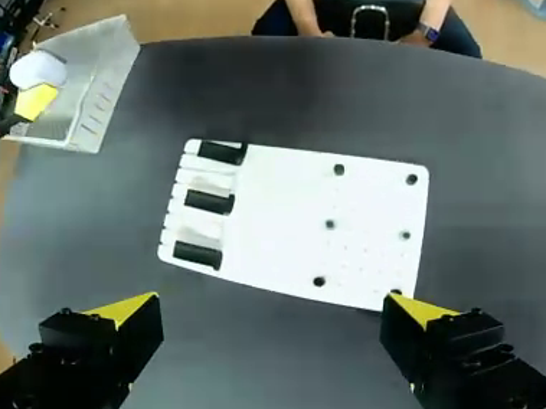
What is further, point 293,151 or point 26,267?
point 26,267

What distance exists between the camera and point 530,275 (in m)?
0.251

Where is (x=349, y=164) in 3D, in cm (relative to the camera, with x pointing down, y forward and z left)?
(-4.3, 32.7, -8.4)

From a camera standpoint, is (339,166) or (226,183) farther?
(226,183)

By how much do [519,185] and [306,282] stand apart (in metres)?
0.280

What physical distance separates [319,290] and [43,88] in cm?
32.3

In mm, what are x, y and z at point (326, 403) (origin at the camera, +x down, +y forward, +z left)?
(222, 282, -57)

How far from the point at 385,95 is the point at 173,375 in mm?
439

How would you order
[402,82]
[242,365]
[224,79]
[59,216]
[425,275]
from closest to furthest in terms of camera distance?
[425,275] < [242,365] < [402,82] < [224,79] < [59,216]

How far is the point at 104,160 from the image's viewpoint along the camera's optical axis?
0.429 meters

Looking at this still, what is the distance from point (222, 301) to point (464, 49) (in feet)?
2.595

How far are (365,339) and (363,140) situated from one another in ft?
0.725

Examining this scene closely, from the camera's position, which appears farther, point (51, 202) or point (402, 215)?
point (51, 202)

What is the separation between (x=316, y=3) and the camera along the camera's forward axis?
662mm

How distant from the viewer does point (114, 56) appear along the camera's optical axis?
41.2cm

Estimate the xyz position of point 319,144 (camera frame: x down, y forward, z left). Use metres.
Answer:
(-0.069, 0.347, -0.053)

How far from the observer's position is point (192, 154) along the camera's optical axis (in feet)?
1.238

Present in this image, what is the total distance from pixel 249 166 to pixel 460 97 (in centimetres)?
28.0

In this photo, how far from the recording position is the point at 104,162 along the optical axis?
428mm

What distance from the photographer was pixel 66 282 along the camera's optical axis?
40.2cm

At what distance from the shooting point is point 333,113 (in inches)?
13.82

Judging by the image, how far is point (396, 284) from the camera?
28.8cm

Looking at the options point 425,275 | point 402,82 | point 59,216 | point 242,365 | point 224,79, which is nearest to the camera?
point 425,275
